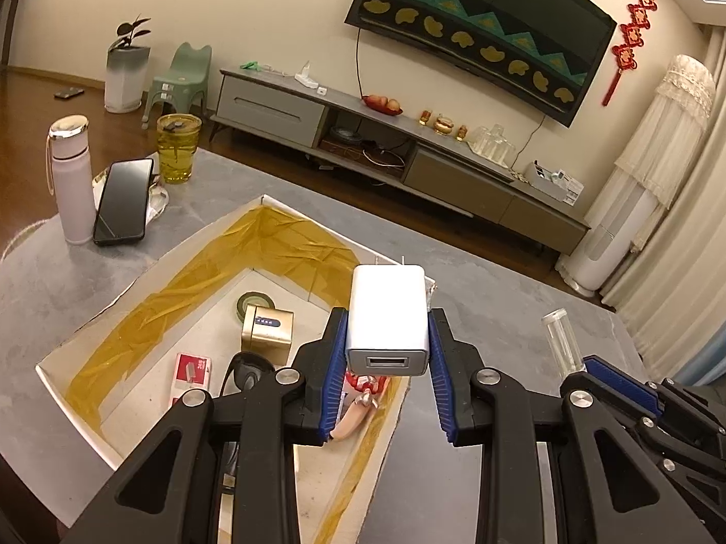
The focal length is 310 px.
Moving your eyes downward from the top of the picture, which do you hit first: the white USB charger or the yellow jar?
the yellow jar
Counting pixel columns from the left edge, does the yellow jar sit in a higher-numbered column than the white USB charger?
no
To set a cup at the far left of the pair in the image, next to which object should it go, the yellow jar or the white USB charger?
the yellow jar
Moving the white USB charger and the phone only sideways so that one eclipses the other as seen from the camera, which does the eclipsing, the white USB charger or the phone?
the white USB charger
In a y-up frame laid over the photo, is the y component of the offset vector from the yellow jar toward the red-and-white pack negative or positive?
negative
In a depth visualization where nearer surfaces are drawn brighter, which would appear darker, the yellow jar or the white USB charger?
the yellow jar
